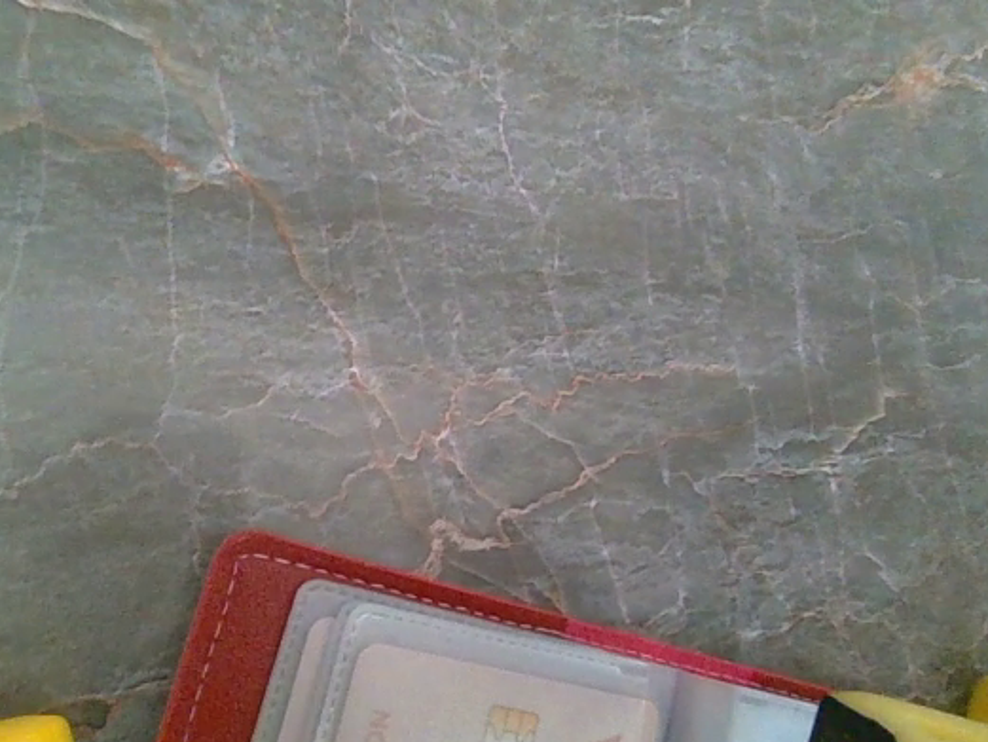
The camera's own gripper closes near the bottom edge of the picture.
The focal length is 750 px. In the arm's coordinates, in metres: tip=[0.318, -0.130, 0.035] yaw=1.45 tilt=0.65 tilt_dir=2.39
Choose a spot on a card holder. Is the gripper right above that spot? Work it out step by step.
Card holder: pixel (222, 663)
Where the gripper would land: (398, 704)
Gap right in the image ≈ -0.023 m
Gap up in the image ≈ 0.007 m
Image right, in the arm's axes = (cos(yaw), sin(yaw)) = (cos(1.45), sin(1.45)) = (0.121, 0.993)
Image up, in the arm's axes = (-sin(yaw), cos(yaw)) = (-0.993, 0.121)
Move = gap right × image right + gap up × image up = -0.023 × (0.121, 0.993) + 0.007 × (-0.993, 0.121) = (-0.010, -0.022) m
New position = tip + move = (0.318, -0.130) + (-0.010, -0.022) = (0.308, -0.152) m
Length of the move = √((-0.010)² + (-0.022)²) = 0.024 m
Lined up (within 0.02 m)? 0.024 ≥ 0.02, so no
